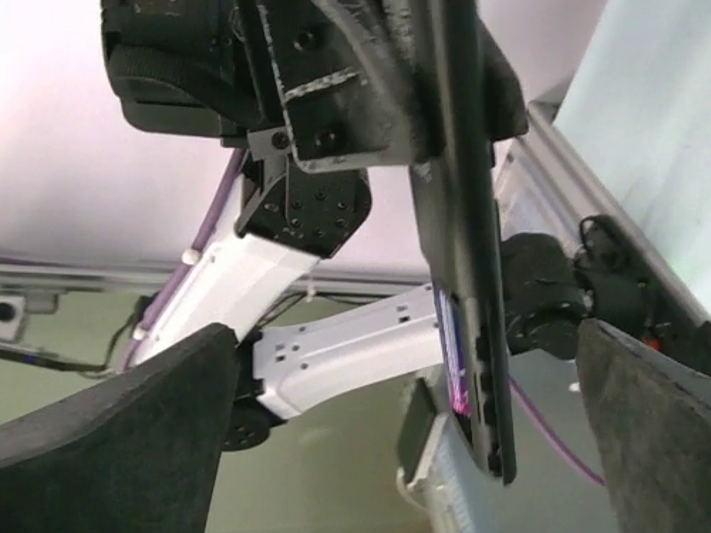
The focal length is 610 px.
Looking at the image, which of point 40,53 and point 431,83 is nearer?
point 431,83

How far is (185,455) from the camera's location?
11.6cm

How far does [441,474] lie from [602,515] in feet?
1.212

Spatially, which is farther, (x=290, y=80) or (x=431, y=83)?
(x=290, y=80)

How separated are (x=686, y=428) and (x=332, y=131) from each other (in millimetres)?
131

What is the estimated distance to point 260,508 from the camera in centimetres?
139.2

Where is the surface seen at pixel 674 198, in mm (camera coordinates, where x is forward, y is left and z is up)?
(477, -261, 56)

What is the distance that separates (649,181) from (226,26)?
1.291 feet

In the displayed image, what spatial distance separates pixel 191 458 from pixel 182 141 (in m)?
0.606

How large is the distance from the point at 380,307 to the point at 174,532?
0.374m

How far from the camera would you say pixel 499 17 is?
2.118ft

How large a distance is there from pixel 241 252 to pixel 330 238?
2.02 inches

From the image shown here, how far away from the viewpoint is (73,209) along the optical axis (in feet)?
2.361

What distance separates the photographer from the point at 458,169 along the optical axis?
12.9 cm

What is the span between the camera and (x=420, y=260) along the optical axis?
0.854 metres

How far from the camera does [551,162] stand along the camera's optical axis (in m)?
0.658

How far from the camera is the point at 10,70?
2.003 ft

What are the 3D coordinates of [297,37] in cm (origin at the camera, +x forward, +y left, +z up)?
(18.2, 1.7, 6.8)

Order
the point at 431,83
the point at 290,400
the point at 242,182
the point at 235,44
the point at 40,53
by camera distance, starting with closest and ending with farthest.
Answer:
the point at 431,83, the point at 235,44, the point at 242,182, the point at 290,400, the point at 40,53

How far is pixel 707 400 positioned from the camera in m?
0.088

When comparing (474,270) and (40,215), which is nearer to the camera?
(474,270)

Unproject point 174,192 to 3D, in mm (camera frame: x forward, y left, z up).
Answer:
(721, 206, 85)

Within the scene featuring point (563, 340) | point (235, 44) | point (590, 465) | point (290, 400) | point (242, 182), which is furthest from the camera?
point (590, 465)
